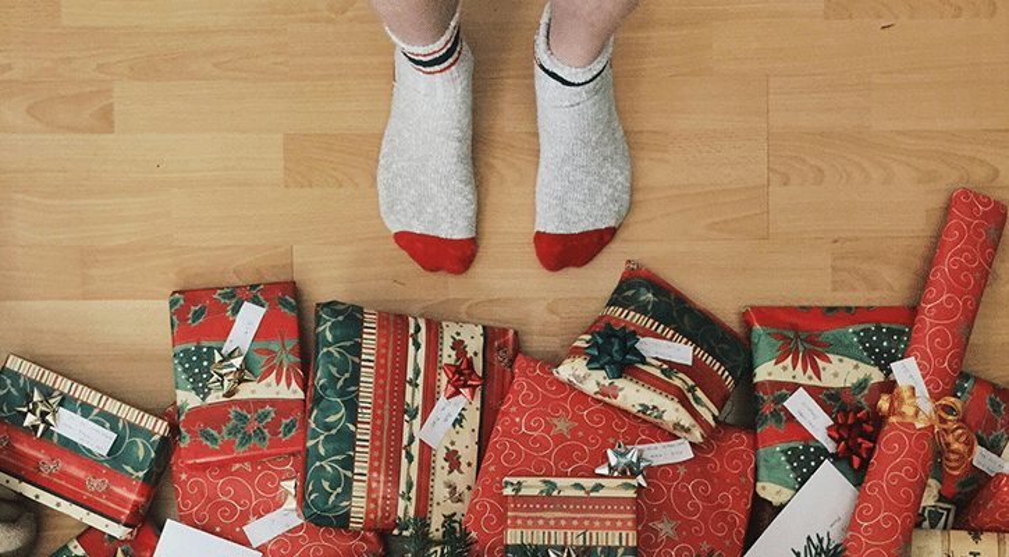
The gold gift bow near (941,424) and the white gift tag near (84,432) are 37.9 inches apart.
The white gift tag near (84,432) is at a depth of 42.4 inches.
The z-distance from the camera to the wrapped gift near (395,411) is 41.6 inches.
